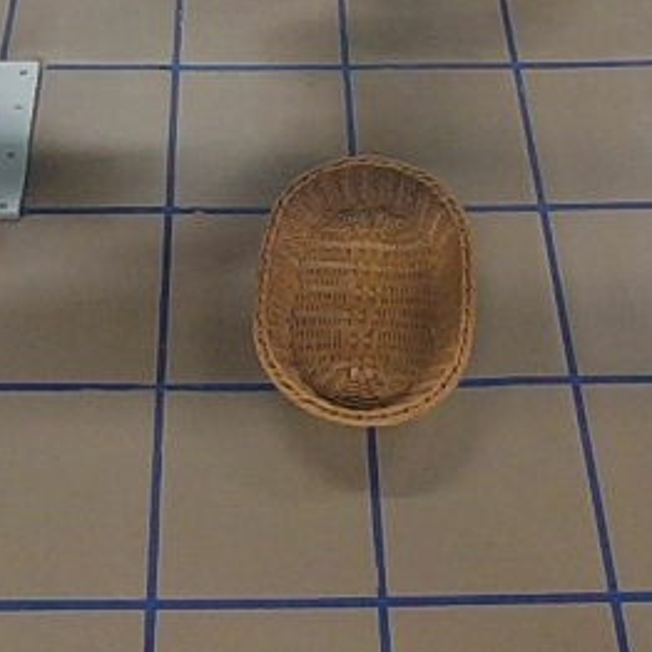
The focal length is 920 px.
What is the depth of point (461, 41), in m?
1.316
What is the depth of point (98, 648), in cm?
92.6
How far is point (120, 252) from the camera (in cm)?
115.0
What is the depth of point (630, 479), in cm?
100.4
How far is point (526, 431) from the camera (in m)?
1.033
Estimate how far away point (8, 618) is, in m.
0.938
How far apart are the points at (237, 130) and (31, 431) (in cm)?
48.1
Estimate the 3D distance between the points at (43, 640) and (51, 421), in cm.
23.2
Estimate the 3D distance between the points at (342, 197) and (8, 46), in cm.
54.1
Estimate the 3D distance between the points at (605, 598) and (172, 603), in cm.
44.6
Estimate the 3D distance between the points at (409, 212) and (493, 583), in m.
0.444
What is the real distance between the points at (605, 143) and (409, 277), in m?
0.354
